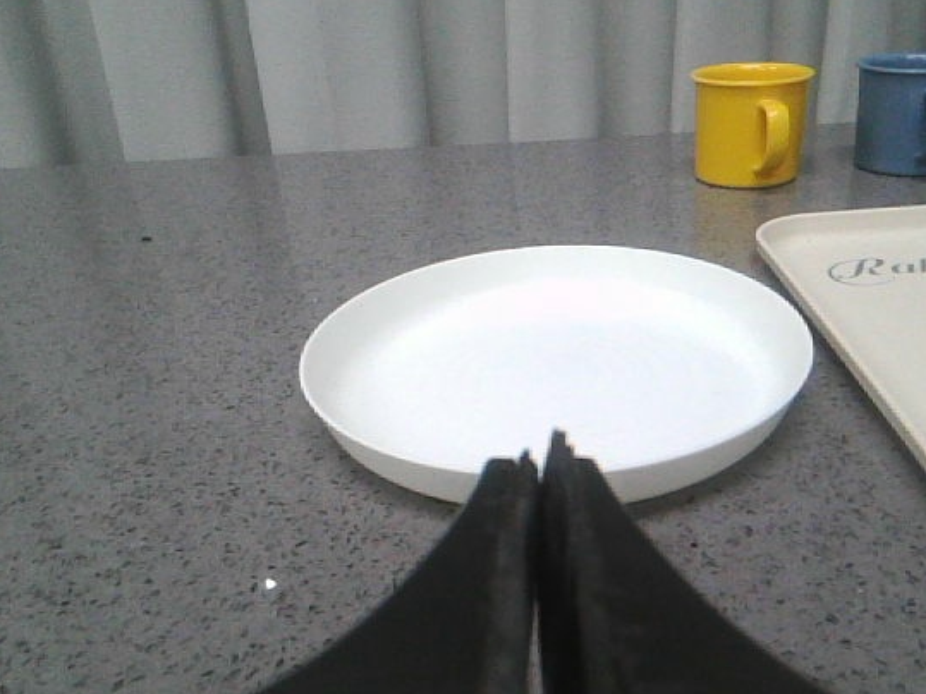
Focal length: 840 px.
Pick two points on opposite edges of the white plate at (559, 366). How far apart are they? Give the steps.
True span ≈ 17.4 cm
Opposite edges: (299, 374), (810, 374)
Span in the image = 810 − 299 = 511 px
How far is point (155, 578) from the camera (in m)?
0.233
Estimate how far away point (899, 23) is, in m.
0.704
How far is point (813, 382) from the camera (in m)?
0.316
